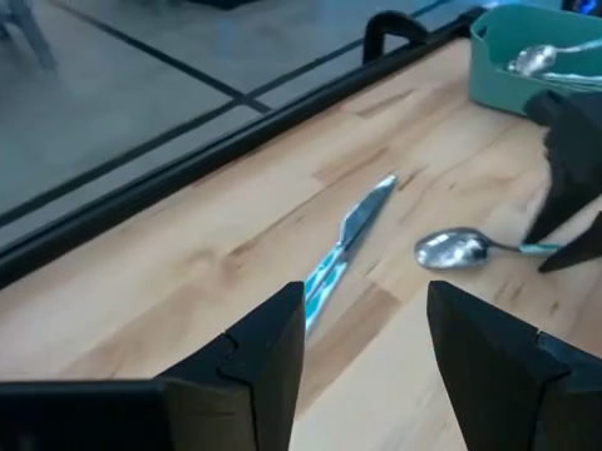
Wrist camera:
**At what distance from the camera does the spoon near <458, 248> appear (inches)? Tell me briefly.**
The camera is separated from the spoon near <458, 248> by 12.3 in.

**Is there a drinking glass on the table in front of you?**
No, there isn't.

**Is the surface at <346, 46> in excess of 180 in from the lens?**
no

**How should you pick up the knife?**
Grip it by its handle and keep the blade pointed away from anyone nearby.

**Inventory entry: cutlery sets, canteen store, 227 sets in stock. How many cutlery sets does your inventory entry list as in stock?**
The entry lists 227 sets in stock.

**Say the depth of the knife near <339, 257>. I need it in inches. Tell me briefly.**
The distance between the lens and the knife near <339, 257> is 12.4 in.

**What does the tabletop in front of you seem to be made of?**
It seems to be made of wood, or something with a wood-look finish.

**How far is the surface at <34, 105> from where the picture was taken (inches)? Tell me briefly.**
Relative to the camera, the surface at <34, 105> sits at a depth of 86.3 in.

